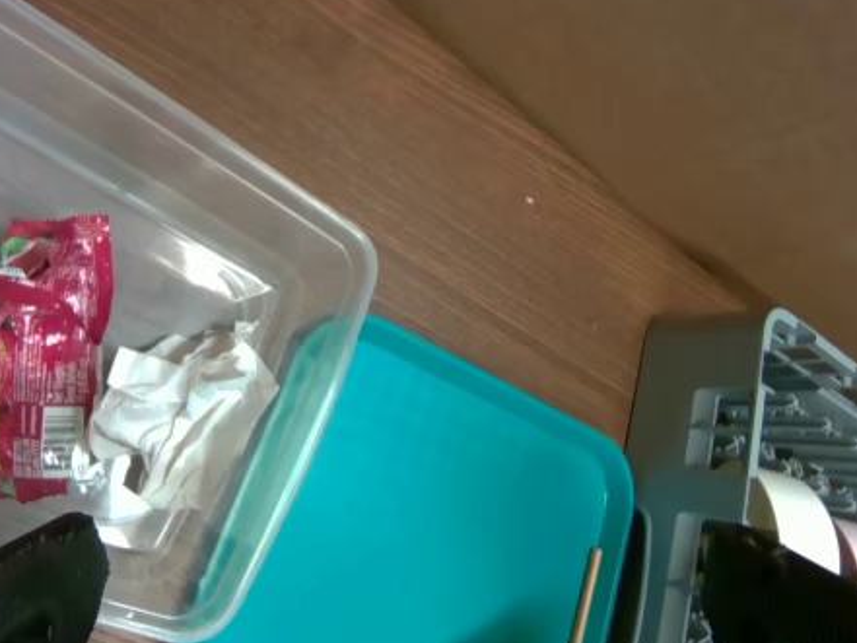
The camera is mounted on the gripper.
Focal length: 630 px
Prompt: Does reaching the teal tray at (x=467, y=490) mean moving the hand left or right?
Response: From what I can see, right.

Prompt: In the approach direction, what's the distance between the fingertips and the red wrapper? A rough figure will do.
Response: It's 0.17m.

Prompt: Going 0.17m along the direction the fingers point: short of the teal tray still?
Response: yes

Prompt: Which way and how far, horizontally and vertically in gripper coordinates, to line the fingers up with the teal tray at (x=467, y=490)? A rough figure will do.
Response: It's 0.04m to the right and 0.22m down.

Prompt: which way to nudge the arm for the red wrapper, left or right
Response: From what I can see, left.

